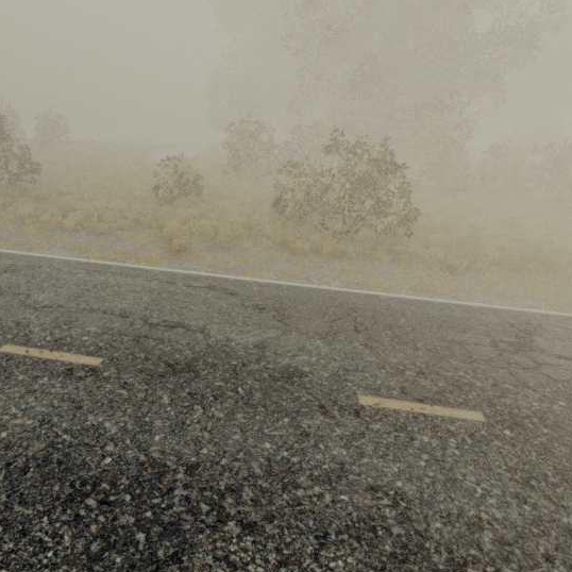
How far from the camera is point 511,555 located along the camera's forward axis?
3.64 meters

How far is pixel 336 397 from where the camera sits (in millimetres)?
5203

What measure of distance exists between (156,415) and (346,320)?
402 cm

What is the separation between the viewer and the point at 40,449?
13.4 ft

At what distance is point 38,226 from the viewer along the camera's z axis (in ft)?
35.7

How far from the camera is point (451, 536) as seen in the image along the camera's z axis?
12.2ft

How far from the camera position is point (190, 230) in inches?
466

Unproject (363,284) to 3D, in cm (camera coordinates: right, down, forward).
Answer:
(197, -6, 893)

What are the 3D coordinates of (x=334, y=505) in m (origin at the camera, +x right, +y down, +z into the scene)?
(0.51, 2.39, 3.87)

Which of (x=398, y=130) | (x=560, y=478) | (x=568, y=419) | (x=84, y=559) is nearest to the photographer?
(x=84, y=559)

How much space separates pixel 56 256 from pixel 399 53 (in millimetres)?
19710

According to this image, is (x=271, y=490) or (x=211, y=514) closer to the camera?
(x=211, y=514)

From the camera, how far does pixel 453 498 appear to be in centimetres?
407

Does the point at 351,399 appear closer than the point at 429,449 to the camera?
No

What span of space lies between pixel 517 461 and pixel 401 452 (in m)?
1.45

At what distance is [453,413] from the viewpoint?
514 cm

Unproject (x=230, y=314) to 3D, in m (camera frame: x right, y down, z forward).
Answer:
(-1.16, 0.56, 6.94)

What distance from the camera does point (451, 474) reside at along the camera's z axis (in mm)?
4312

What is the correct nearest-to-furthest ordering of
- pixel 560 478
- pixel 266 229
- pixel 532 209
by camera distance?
1. pixel 560 478
2. pixel 266 229
3. pixel 532 209

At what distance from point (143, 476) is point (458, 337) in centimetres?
595

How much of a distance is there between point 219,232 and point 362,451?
7.80 metres

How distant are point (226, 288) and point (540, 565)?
21.0ft
